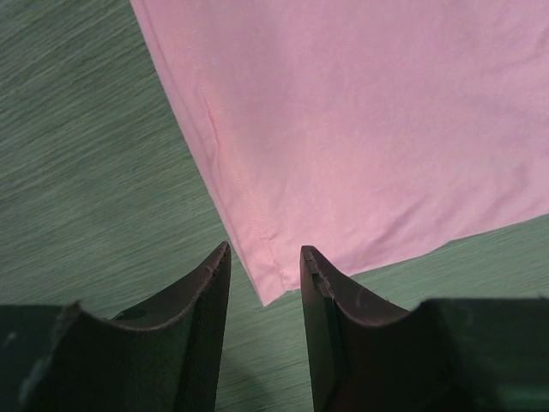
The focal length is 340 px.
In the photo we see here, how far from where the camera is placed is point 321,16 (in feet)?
0.593

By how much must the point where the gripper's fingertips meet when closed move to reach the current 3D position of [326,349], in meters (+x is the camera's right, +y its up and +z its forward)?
(0.016, -0.016, -0.069)

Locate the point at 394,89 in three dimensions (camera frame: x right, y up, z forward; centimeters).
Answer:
(6.9, 6.9, 19.5)

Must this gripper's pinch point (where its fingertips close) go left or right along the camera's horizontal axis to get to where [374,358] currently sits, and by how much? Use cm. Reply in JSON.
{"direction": "right", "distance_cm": 1.9}

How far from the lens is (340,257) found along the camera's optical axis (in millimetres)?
242

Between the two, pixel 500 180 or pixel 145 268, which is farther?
pixel 145 268

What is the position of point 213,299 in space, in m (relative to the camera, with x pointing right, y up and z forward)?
(-0.018, -0.026, 0.096)

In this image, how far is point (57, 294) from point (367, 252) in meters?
0.243

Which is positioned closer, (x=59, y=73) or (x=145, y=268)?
(x=59, y=73)

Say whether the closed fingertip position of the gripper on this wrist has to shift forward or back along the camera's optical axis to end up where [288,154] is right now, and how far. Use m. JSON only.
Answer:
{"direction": "forward", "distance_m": 0.063}

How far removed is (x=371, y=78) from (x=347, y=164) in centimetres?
5.2

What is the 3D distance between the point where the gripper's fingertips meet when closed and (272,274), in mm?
101

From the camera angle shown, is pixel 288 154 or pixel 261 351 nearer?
pixel 288 154

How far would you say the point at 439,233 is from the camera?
23.2 centimetres

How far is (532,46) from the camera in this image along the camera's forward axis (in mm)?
185

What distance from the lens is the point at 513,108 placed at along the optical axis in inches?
7.80

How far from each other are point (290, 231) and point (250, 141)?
0.068m

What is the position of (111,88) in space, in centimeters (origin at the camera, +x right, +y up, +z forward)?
(-9.8, 7.1, 19.8)

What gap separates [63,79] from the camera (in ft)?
0.645

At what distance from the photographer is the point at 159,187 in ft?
0.735

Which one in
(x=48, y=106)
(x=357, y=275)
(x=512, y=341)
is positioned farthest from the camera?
(x=357, y=275)

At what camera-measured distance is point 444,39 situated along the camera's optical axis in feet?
0.604

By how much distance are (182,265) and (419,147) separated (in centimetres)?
18.3

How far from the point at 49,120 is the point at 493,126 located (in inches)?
10.75

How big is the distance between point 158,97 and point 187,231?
9.1 centimetres

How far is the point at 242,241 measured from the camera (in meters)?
0.237

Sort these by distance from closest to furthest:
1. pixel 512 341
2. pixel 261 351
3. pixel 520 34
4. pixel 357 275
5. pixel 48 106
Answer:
1. pixel 512 341
2. pixel 520 34
3. pixel 48 106
4. pixel 357 275
5. pixel 261 351
